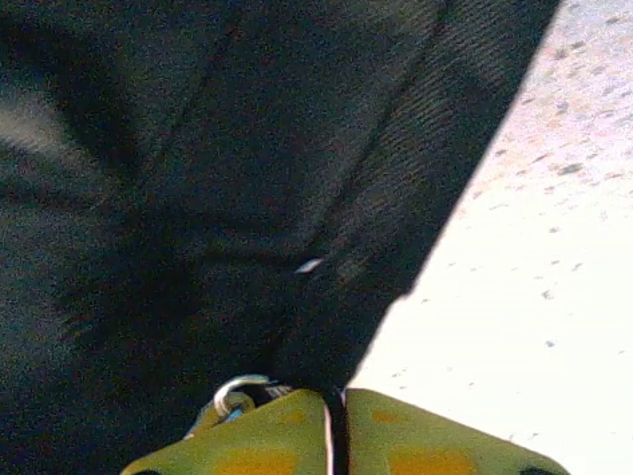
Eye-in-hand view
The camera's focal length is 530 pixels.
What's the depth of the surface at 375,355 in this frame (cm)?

18 cm.

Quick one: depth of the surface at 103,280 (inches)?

7 in.

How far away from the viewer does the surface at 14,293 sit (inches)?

7 in.

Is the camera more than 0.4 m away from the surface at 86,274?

No.

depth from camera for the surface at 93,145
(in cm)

16 cm.

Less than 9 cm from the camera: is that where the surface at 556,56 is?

No.

